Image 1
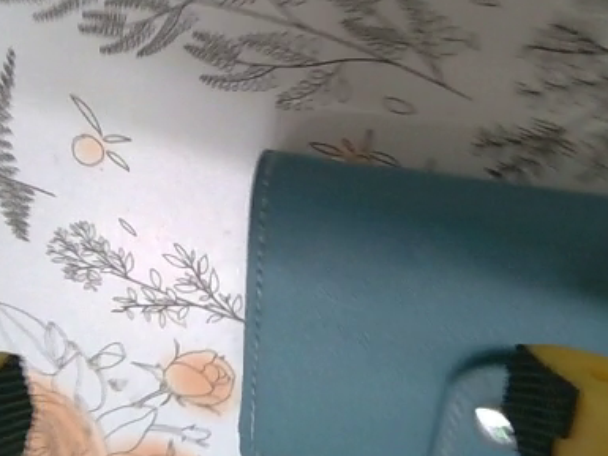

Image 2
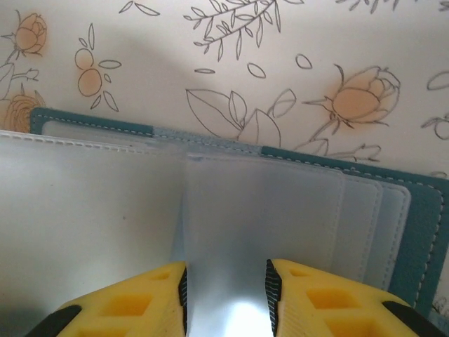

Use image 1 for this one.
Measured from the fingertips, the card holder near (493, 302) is 4.8 cm away.
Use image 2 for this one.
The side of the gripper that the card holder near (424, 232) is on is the right.
